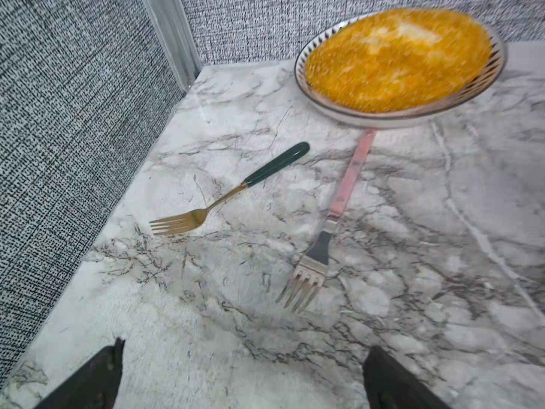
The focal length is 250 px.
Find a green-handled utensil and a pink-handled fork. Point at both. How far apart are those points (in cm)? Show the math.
Green-handled utensil: pixel (184, 222), depth ≈ 26.9 cm
Pink-handled fork: pixel (311, 269), depth ≈ 20.5 cm
Offset in the image plane ≈ 12.2 cm
Depth offset = 26.9 − 20.5 = 6.4 cm
Distance = √(offset in the image plane² + depth offset²) = √(12.2² + 6.4²) = 13.8 cm
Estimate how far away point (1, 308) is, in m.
0.27
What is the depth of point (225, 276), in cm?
22.6
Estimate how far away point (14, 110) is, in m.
0.27
